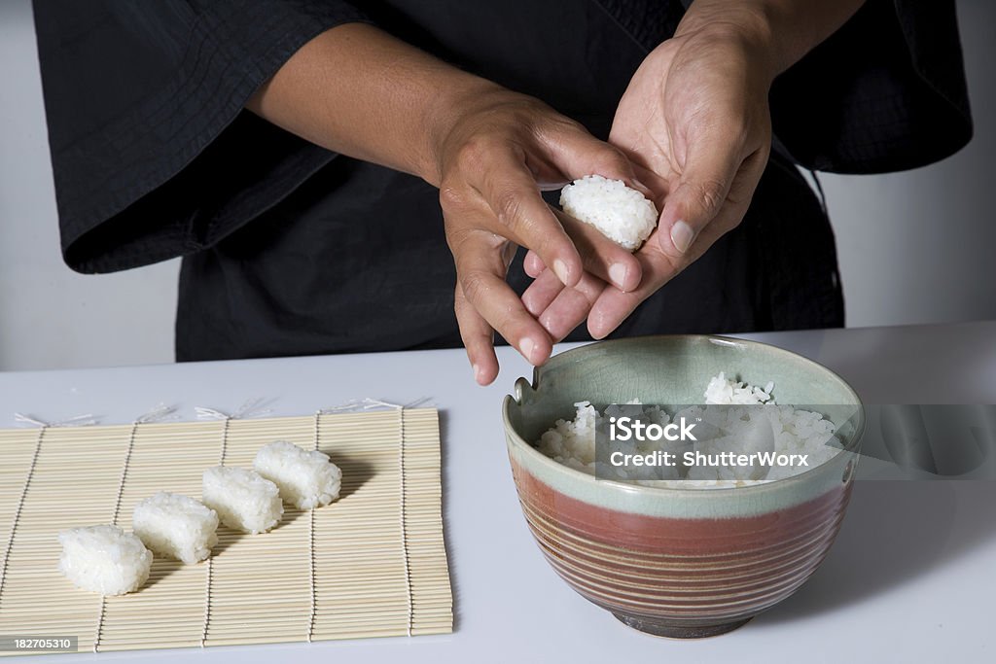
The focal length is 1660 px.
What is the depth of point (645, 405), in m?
0.92
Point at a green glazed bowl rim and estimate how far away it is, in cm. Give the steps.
Location: (669, 490)
Endpoints: (502, 415), (864, 421)
Apparent span = √((864 - 502)² + (421 - 415)²) = 362 px
Real span ≈ 17.2 cm
Distance = focal length · real span / apparent span = 1660 · 17.2 / 362 = 78.9 cm
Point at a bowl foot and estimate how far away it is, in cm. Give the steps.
Location: (677, 629)
Endpoints: (613, 614), (749, 621)
Apparent span = √((749 - 613)² + (621 - 614)²) = 136 px
Real span ≈ 6.8 cm
Distance = focal length · real span / apparent span = 1660 · 6.8 / 136 = 83.0 cm
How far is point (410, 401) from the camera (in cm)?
107.8
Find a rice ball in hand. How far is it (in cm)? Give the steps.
Location: (611, 209)
Endpoints: (564, 188), (653, 229)
Apparent span = √((653 - 564)² + (229 - 188)²) = 98 px
Real span ≈ 5.3 cm
Distance = focal length · real span / apparent span = 1660 · 5.3 / 98 = 89.8 cm
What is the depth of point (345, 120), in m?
1.11
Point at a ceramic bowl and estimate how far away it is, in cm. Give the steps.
Location: (676, 527)
Endpoints: (506, 437), (835, 536)
Apparent span = √((835 - 506)² + (536 - 437)²) = 344 px
Real span ≈ 16.2 cm
Distance = focal length · real span / apparent span = 1660 · 16.2 / 344 = 78.2 cm
